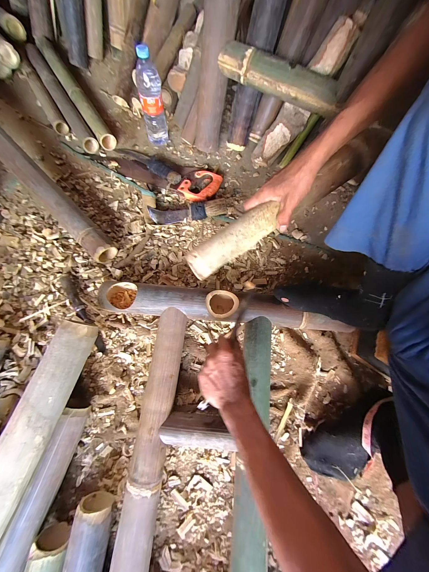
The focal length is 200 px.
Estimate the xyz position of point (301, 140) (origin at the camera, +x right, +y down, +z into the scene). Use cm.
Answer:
(26.8, -44.9, 61.2)

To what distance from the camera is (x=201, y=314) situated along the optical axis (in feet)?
1.583

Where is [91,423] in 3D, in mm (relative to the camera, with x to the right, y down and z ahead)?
(-284, 316, 465)

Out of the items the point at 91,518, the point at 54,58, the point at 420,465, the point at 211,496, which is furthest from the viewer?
the point at 54,58

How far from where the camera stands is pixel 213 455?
0.452 m

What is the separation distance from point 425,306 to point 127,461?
2.042 feet

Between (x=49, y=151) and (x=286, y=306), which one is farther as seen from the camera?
(x=49, y=151)

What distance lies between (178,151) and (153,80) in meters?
0.183

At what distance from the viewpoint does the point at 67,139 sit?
2.260 ft

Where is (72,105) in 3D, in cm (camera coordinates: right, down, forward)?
(-50.1, -63.7, 69.0)

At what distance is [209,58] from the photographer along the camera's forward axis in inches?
18.81

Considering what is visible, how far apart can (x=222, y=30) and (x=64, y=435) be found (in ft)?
3.052

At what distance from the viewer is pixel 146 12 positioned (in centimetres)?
70.2

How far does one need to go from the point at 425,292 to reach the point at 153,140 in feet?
2.705

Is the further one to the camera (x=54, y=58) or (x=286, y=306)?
(x=54, y=58)

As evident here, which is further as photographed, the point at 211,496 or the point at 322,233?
the point at 322,233

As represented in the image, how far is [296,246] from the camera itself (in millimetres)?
607

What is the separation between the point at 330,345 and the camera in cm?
51.1

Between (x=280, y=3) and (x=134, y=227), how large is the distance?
2.022 ft

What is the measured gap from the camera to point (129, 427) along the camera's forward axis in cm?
45.8

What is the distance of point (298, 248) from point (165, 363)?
0.486 meters

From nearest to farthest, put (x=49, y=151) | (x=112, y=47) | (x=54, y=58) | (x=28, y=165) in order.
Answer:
(x=28, y=165), (x=49, y=151), (x=54, y=58), (x=112, y=47)

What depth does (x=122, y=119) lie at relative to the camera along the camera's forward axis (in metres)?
0.734
